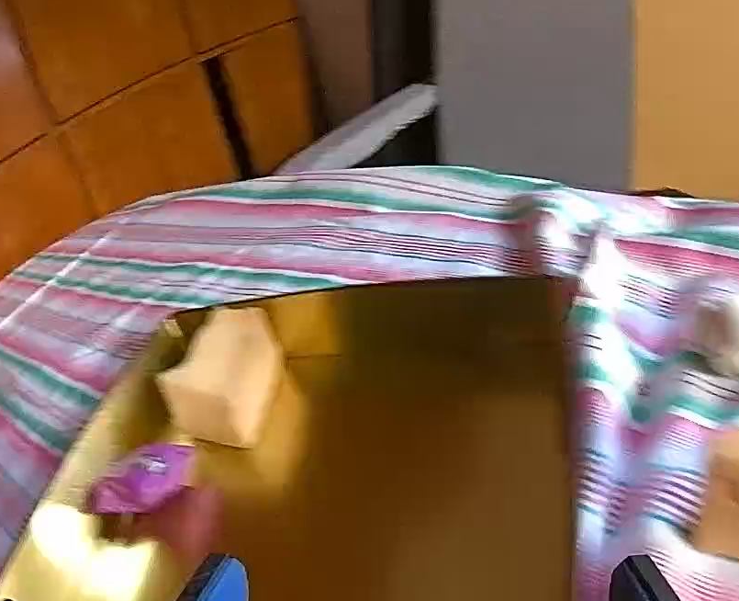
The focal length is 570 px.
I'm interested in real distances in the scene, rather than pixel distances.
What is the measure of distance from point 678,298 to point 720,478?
204 millimetres

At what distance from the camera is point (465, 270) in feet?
1.39

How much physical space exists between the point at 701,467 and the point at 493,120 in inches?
34.10

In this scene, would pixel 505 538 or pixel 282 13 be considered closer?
pixel 505 538

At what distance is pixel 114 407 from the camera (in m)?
0.33

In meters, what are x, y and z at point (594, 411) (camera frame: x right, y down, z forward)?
(0.115, 0.054, 0.268)

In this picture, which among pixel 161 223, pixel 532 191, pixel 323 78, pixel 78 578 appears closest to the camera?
pixel 78 578

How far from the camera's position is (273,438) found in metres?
0.33

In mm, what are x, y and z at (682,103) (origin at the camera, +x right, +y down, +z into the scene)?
(482, -338, 767)

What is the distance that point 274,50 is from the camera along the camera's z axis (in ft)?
4.24

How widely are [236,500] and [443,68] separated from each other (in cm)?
91.7

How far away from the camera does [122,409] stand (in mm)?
332

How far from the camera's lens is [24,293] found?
0.69 meters

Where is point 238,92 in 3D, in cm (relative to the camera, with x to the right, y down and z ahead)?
(-30.2, -48.1, 120.9)

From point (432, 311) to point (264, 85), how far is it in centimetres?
111.7

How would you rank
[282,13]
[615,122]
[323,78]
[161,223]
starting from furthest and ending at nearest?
[323,78] → [282,13] → [615,122] → [161,223]

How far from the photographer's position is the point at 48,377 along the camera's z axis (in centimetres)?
47.9

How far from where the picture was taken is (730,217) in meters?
0.44

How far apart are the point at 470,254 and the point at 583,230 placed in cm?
9.2

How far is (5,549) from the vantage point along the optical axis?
1.000 feet

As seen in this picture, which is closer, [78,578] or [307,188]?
[78,578]

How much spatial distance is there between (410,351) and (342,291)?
0.192 feet

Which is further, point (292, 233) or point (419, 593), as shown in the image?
point (292, 233)
